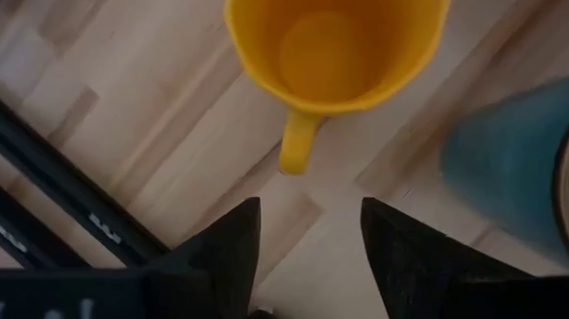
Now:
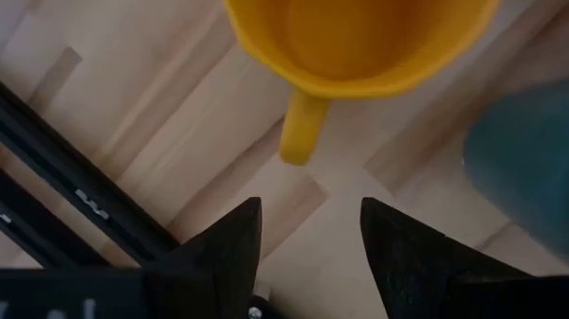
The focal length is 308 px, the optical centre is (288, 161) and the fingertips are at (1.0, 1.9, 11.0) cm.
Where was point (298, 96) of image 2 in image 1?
[293, 117]
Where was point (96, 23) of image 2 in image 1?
[113, 66]
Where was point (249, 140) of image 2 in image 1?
[251, 162]
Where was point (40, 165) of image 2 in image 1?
[57, 192]
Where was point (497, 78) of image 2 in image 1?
[461, 100]
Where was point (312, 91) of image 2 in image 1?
[305, 109]
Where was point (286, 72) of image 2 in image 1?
[283, 95]
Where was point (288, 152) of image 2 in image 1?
[286, 165]
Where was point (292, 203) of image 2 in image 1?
[290, 220]
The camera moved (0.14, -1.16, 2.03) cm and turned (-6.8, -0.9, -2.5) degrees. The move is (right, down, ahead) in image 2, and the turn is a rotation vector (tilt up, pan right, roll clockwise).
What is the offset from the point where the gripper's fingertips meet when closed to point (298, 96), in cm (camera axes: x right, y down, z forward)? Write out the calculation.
In image 1: (293, 117)
Lens distortion: small
With the camera's turn undone = (293, 117) rotated by (6.8, 0.9, 2.5) degrees = (301, 79)
Parallax in y = 79 - 96 = -17 px
Pixels from centre = 79 - 161 = -82 px
Depth = (focal length * move down - pixels from centre * move ahead) / parallax = (308 * (-1.16) - (-82) * 2.03) / (-17) = (-357.28 - (-166.46)) / (-17) = -190.82 / (-17) = 11.2 cm
Right of the camera = (x - centre x) * depth / focal length = (298 - 288) * 11.2 / 308 = 0.4 cm
Down from the camera = (y - centre y) * depth / focal length = (96 - 161) * 11.2 / 308 = -2.4 cm
Offset = (right, down, depth) - fingertips = (0.4, -2.4, 11.2) - (1.0, 1.9, 11.0) = (-0.6, -4.3, 0.2) cm
Between the fingers? no
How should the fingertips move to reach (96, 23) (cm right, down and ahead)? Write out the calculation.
In image 1: (113, 66)
Lens distortion: small
With the camera's turn undone = (113, 66) rotated by (6.8, 0.9, 2.5) degrees = (117, 17)
Parallax in x = 117 - 96 = 21 px
Pixels from centre = 117 - 288 = -171 px
Depth = (focal length * move right - pixels from centre * move ahead) / parallax = (308 * 0.14 - (-171) * 2.03) / 21 = (43.12 - (-347.13)) / 21 = 390.25 / 21 = 18.6 cm
Right of the camera: about -11.8 cm
Down from the camera: about -8.5 cm
Offset = (right, down, depth) - fingertips = (-11.8, -8.5, 18.6) - (1.0, 1.9, 11.0) = (-12.8, -10.4, 7.6) cm
Between the fingers? no
